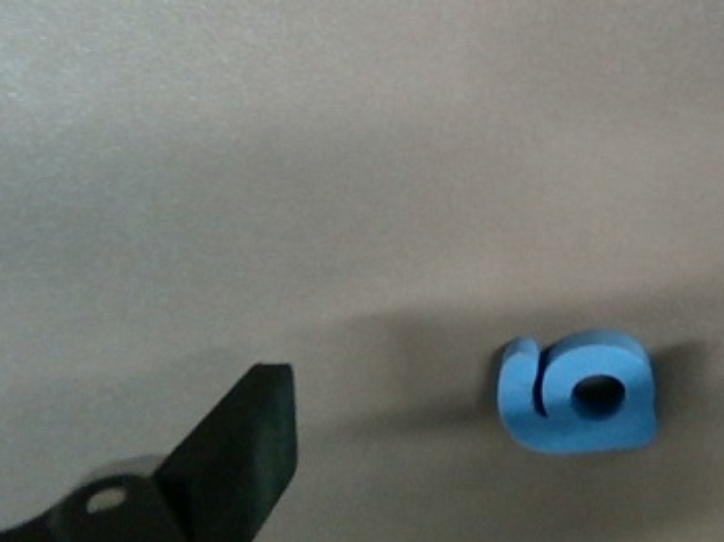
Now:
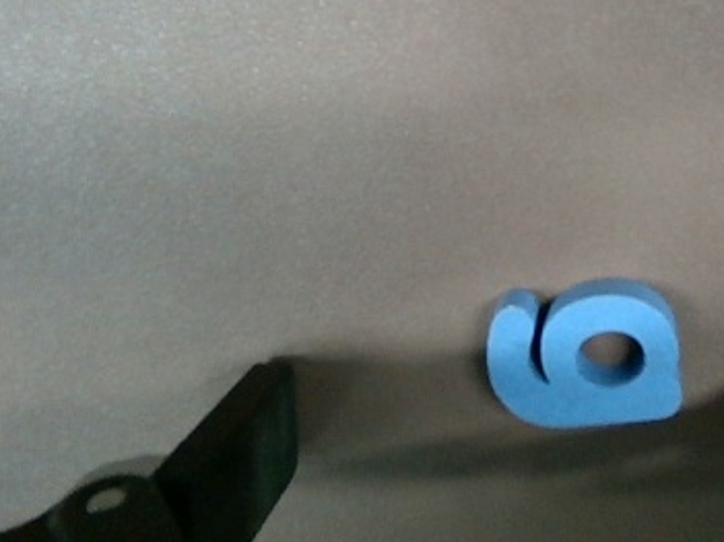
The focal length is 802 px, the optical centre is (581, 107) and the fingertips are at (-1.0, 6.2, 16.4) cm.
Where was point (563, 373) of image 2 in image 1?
[559, 409]
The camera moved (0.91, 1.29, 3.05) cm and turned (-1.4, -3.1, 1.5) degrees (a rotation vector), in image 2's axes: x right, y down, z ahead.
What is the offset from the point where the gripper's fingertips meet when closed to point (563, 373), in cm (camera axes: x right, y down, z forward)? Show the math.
In image 1: (559, 409)
Lens distortion: small
Corrected for the turn = (559, 409) rotated by (1.4, 3.1, -1.5) degrees = (610, 387)
Shift in x = 610 - 563 = 47 px
Pixels from centre = 610 - 581 = 29 px
Depth = (focal length × move right - pixels from centre × move ahead) / shift = (802 × 0.91 - 29 × 3.05) / 47 = (729.82 - 88.45) / 47 = 641.37 / 47 = 13.6 cm
Right of the camera = (x - centre x) × depth / focal length = (563 - 581) × 13.6 / 802 = -0.3 cm
Down from the camera = (y - centre y) × depth / focal length = (373 - 107) × 13.6 / 802 = 4.5 cm
Offset = (right, down, depth) - fingertips = (-0.3, 4.5, 13.6) - (-1.0, 6.2, 16.4) = (0.7, -1.7, -2.8) cm
Would closing now pinch that exact spot? no
